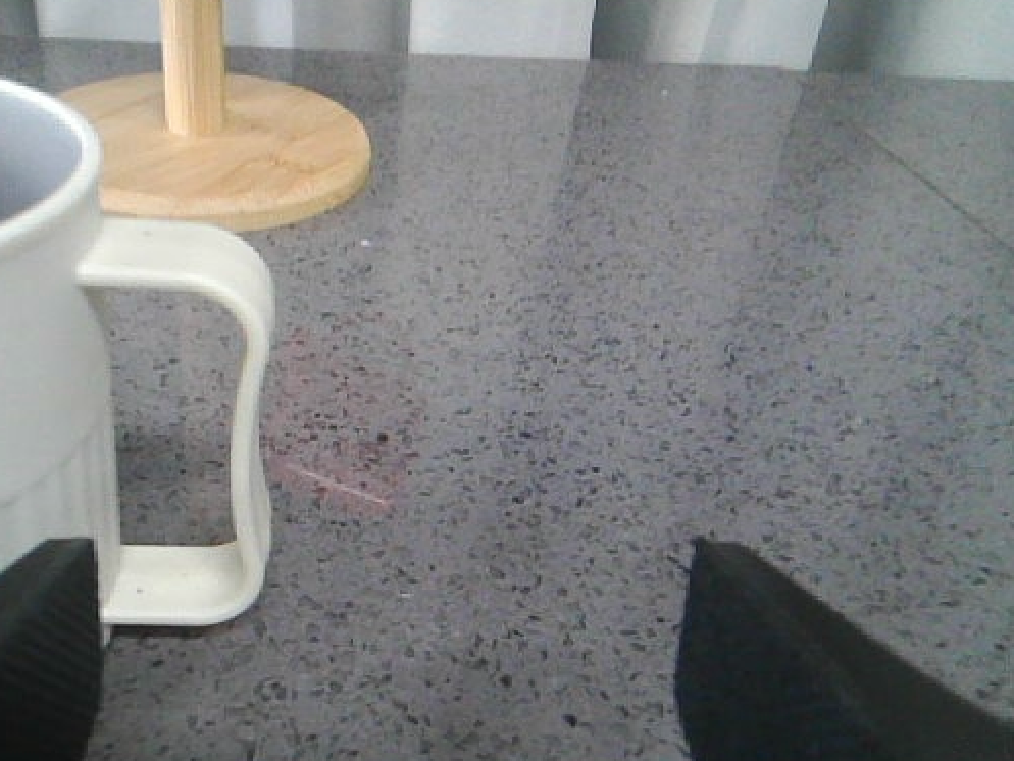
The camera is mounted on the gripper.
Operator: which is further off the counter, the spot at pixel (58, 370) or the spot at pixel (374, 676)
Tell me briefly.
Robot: The one that's higher is the spot at pixel (58, 370).
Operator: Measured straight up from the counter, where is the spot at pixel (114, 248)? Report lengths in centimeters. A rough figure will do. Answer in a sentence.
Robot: Measured up from the counter, the spot at pixel (114, 248) is at 9 cm.
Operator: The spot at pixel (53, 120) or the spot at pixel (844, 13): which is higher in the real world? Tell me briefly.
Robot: The one that's higher is the spot at pixel (53, 120).
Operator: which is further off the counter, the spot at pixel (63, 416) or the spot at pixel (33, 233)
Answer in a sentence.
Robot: Of the spot at pixel (63, 416) and the spot at pixel (33, 233), the spot at pixel (33, 233) is higher.
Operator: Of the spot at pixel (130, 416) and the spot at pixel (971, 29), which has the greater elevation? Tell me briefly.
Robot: The one that's higher is the spot at pixel (971, 29).
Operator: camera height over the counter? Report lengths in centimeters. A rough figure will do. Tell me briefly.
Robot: The camera is 16 cm above the counter.
